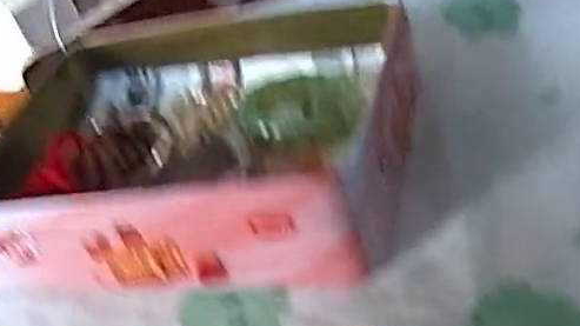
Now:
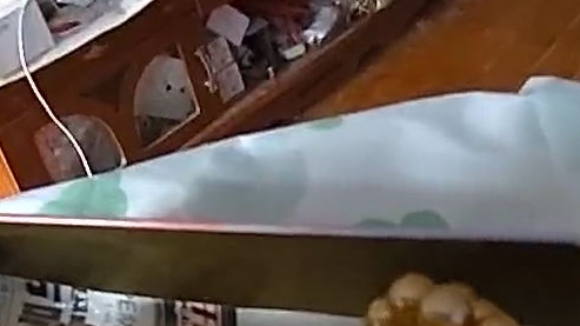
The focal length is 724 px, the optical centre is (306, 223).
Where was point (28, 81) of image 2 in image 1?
[63, 52]
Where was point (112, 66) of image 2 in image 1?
hidden
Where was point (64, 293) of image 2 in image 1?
[149, 75]
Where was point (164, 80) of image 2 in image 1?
hidden
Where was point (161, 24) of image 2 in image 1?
out of view
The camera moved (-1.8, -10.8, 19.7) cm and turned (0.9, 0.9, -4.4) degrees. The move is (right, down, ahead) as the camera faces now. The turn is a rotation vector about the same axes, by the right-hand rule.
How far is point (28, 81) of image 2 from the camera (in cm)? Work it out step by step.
Match in image 1: (63, 52)
Lens distortion: too large to triangulate
Estimated depth: about 96.0 cm
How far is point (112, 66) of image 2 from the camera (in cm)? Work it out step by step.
Match in image 1: hidden, so can't triangulate
Estimated depth: about 110.3 cm
